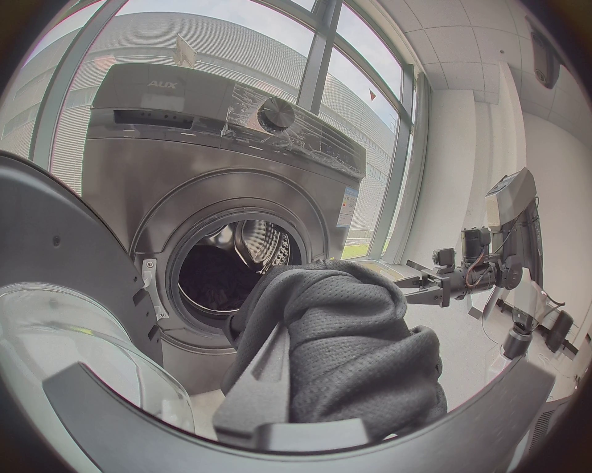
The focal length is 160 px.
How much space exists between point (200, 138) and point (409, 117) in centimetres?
253.5

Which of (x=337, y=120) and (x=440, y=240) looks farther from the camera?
(x=440, y=240)

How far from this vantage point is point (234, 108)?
19.1 centimetres

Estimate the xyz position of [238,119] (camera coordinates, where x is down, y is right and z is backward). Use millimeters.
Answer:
(-175, -85, -199)

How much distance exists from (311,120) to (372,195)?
1610 mm

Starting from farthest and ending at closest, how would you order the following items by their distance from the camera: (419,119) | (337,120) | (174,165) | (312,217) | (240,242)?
(419,119) → (337,120) → (240,242) → (312,217) → (174,165)

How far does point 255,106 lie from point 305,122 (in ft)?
0.34

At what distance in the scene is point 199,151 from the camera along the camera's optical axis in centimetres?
19.3

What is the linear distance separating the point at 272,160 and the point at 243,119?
0.268ft

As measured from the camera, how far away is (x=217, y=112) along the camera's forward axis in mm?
179

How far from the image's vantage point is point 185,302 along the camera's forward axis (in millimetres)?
289

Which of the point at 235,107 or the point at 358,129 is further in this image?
the point at 358,129

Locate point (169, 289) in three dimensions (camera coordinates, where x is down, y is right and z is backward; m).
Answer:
(0.095, -0.225, -0.232)

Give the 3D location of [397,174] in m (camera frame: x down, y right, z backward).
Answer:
(-0.775, 1.279, -1.725)

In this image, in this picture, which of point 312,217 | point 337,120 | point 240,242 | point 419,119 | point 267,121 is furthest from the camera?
point 419,119

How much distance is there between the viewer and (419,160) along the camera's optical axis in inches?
64.78

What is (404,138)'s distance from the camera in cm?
159.6

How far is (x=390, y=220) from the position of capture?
1892mm

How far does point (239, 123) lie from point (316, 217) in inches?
9.87

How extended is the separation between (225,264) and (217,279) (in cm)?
6.6

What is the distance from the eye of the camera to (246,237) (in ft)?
1.95

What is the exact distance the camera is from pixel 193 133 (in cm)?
17.8

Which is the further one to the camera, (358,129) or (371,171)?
(371,171)
